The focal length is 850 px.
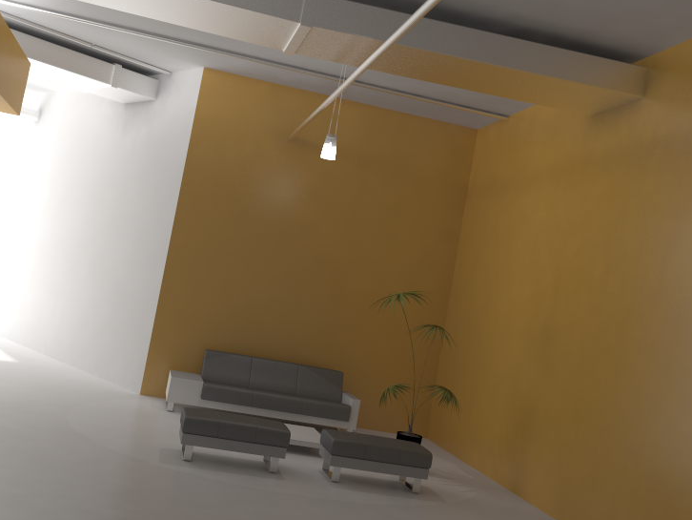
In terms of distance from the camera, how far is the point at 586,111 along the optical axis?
29.0ft

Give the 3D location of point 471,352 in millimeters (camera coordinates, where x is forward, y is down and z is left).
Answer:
(11060, 1194, -1622)

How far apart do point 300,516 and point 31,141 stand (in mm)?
11222

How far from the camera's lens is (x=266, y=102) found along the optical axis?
11643 millimetres

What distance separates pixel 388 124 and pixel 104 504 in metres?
7.44

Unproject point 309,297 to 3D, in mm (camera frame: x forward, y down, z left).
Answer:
(11751, 513, 511)

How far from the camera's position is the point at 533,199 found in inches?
395

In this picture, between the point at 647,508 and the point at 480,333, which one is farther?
the point at 480,333

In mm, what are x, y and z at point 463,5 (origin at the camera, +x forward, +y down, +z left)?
(7565, -2296, -1062)

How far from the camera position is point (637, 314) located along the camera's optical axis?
7528mm

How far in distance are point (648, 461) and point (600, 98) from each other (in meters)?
3.46

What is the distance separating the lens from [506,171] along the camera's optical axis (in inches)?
433

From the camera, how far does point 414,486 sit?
27.1 ft

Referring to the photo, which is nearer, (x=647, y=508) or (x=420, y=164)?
(x=647, y=508)

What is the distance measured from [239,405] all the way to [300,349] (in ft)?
4.98

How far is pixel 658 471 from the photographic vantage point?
686cm

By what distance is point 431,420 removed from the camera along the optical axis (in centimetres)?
1204

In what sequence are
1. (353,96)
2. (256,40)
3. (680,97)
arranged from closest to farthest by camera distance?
1. (680,97)
2. (256,40)
3. (353,96)

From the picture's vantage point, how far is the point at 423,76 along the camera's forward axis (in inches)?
333

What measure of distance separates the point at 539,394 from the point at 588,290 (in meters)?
1.31

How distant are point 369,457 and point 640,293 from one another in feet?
9.53

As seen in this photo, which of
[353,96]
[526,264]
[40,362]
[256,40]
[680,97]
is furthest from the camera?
[40,362]
